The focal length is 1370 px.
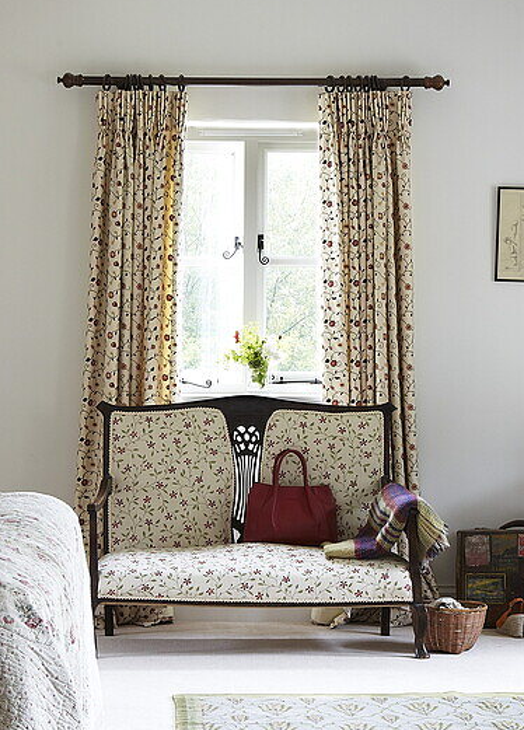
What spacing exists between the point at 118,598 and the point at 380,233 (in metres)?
2.07

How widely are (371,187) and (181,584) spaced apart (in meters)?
2.07

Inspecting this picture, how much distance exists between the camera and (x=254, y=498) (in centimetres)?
580

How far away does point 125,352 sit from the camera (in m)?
6.15

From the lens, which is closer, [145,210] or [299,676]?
[299,676]

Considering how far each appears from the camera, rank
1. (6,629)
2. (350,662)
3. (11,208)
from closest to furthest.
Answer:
(6,629), (350,662), (11,208)

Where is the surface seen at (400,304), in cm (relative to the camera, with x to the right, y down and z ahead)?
(62, -27, 623)

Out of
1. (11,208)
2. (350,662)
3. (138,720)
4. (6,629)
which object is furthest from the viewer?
(11,208)

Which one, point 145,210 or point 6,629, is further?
point 145,210

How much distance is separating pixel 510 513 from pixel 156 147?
2.33 metres

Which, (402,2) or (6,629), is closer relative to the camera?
(6,629)

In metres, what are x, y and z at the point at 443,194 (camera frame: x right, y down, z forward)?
(0.83, -0.78, 6.32)

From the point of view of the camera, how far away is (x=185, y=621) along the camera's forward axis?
6016mm

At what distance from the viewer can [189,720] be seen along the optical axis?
4.32m

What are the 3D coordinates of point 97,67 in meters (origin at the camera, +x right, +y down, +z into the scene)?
(-0.75, -1.35, 6.26)

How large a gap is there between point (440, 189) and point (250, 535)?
1840 millimetres

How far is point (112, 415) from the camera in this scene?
19.3 feet

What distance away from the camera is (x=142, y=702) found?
180 inches

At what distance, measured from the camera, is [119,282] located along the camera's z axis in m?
6.14

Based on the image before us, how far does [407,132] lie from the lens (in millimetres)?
6245

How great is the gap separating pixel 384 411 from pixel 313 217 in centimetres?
109

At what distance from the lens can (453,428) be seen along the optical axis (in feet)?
20.8

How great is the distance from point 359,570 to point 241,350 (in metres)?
1.36
